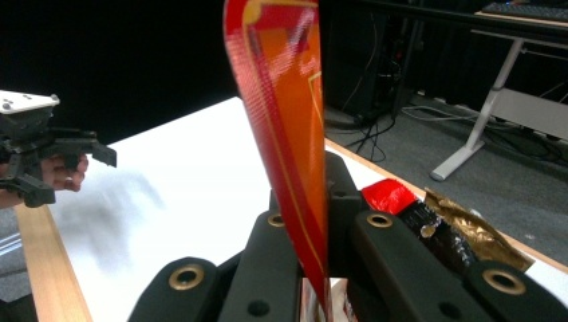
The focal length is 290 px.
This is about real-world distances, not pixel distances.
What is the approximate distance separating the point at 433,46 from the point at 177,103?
1696 mm

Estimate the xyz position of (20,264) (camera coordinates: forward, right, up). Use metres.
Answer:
(1.127, -1.021, -0.402)

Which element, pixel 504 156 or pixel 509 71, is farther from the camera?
pixel 504 156

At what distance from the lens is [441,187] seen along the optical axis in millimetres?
1443

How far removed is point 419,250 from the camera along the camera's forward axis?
0.063 metres

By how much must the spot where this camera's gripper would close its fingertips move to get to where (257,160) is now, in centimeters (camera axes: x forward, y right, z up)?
(49.4, -6.1, 1.1)

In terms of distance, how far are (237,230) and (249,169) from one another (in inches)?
5.91

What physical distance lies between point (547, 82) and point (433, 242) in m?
1.799

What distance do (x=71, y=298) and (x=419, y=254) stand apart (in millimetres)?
477

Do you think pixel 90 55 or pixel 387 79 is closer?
pixel 90 55

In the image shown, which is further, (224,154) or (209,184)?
(224,154)

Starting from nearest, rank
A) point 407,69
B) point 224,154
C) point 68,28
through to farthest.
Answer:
point 224,154 → point 68,28 → point 407,69

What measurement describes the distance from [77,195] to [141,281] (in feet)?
0.805

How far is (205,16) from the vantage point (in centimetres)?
136.5

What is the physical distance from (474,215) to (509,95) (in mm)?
1534

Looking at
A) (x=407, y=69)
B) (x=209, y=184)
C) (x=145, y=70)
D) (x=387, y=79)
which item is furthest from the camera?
(x=387, y=79)

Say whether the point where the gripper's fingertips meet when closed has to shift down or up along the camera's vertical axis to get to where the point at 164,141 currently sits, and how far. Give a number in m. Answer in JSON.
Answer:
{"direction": "up", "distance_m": 0.054}

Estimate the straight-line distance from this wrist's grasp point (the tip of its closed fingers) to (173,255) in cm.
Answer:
38.2

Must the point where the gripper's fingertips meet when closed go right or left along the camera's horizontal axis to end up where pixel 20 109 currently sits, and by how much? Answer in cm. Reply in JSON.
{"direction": "left", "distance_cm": 30.7}

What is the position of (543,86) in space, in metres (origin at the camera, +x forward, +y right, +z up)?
(1.466, 1.322, 0.381)

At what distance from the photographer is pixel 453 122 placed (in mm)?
1908

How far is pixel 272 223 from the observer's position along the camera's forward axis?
0.251 feet

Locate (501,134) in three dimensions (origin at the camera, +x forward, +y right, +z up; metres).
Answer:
(1.780, 1.352, 0.165)

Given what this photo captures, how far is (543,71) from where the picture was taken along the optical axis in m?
1.437

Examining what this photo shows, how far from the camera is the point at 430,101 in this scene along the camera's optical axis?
211.6 centimetres

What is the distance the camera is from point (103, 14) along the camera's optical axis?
3.549 feet

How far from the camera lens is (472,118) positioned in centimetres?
189.2
